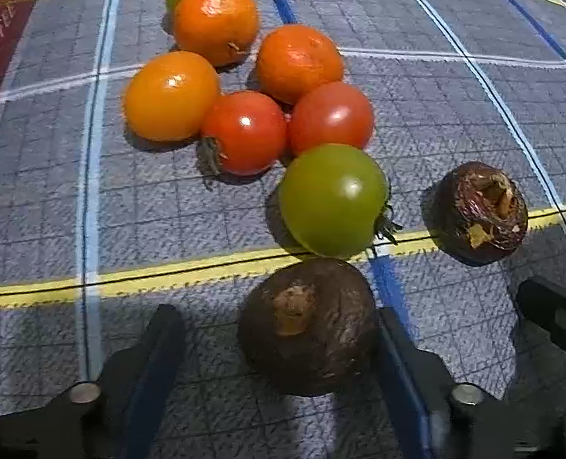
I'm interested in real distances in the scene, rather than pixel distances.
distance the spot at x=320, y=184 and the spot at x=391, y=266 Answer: Approximately 4.6 centimeters.
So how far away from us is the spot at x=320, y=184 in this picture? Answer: Approximately 11.8 centimeters.
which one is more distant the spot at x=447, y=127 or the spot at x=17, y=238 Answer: The spot at x=447, y=127.
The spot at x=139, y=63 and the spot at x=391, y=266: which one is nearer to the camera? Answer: The spot at x=391, y=266.
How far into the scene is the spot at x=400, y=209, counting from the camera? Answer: Approximately 15.5 centimeters.
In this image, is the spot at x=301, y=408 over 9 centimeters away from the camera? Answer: Yes.
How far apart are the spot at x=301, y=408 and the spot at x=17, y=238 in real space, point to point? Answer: Approximately 12.0 centimeters.
